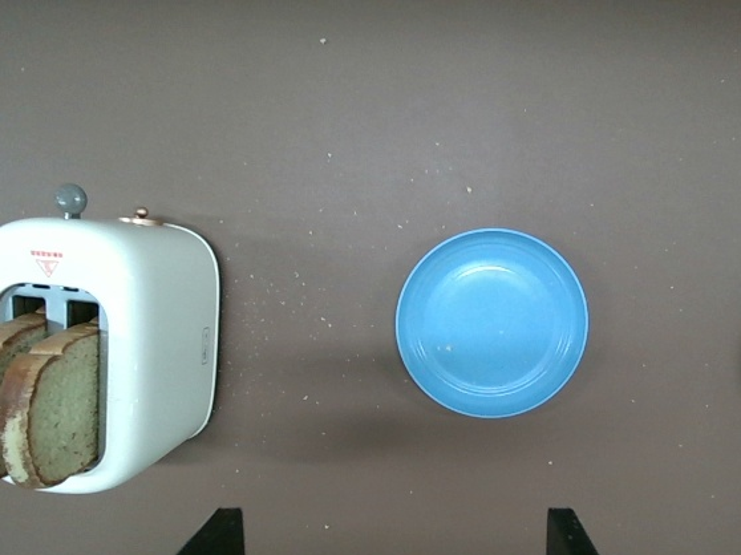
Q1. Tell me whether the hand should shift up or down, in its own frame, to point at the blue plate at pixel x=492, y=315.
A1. up

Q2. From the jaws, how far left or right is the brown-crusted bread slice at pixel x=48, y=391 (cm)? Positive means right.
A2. -24.8

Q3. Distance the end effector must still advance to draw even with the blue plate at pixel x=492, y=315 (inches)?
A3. 15.3

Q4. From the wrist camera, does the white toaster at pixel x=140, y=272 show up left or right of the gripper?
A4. left

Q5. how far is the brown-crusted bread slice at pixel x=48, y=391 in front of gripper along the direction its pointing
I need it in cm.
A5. 18.2

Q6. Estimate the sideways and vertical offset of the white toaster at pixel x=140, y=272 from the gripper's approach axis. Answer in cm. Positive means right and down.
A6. (-21.8, -8.1)

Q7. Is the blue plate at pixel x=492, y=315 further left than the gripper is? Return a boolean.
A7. False

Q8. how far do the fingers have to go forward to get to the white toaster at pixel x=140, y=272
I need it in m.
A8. 0.246

